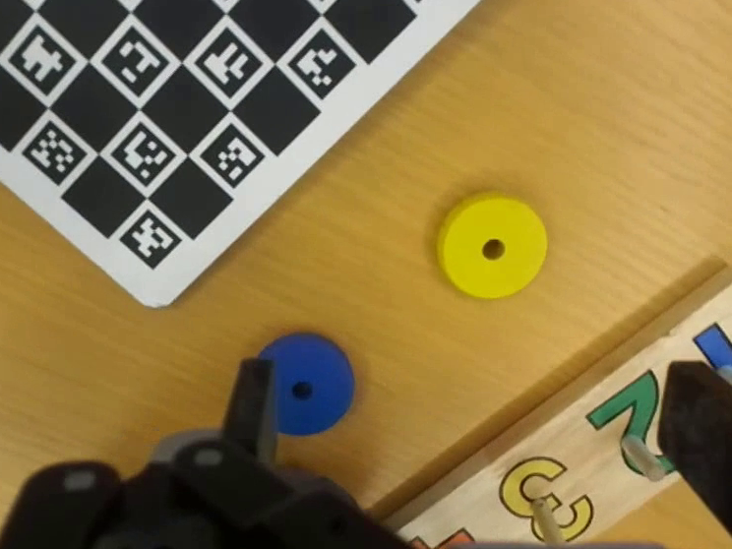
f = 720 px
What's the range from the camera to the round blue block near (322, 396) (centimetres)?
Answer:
That's 25.9 cm.
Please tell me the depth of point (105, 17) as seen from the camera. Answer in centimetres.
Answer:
Looks like 21.4 cm.
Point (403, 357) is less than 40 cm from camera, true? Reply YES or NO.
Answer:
YES.
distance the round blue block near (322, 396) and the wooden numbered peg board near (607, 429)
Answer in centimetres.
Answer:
The distance is about 10.4 cm.
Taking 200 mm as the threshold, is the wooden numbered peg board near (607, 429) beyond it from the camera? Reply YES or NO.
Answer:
YES.
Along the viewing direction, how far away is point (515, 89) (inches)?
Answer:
Looks like 9.3 in.
